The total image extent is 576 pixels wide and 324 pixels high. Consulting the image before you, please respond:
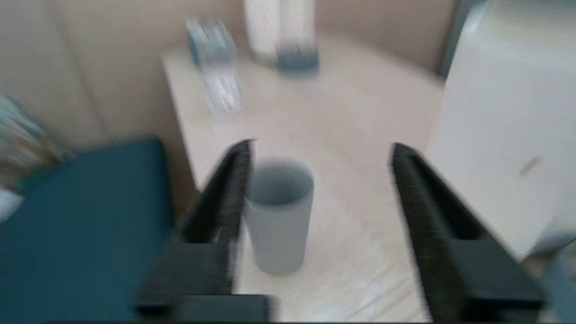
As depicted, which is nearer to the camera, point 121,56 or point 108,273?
point 108,273

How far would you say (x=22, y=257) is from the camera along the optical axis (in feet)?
2.503

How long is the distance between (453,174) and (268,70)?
0.708 m

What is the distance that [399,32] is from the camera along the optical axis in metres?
1.365

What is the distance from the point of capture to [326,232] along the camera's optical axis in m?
0.417

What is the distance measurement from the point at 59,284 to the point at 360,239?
0.686 metres

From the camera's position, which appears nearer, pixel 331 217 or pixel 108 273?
pixel 331 217

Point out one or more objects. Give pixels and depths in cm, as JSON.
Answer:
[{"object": "cup", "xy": [278, 215], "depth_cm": 29.9}]

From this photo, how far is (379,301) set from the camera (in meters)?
0.334

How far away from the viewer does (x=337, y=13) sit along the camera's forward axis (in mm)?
1203

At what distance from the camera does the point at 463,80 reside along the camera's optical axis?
13.24 inches

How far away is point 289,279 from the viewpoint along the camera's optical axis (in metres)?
0.358

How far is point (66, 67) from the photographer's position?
39.44 inches

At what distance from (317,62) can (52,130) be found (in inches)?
37.44

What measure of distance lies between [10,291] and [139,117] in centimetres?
68.5

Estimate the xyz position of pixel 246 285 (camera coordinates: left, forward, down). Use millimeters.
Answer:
(47, 350, 140)

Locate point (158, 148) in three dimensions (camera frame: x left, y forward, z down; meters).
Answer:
(0.484, 1.161, -0.051)

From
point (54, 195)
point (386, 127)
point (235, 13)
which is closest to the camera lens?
point (386, 127)
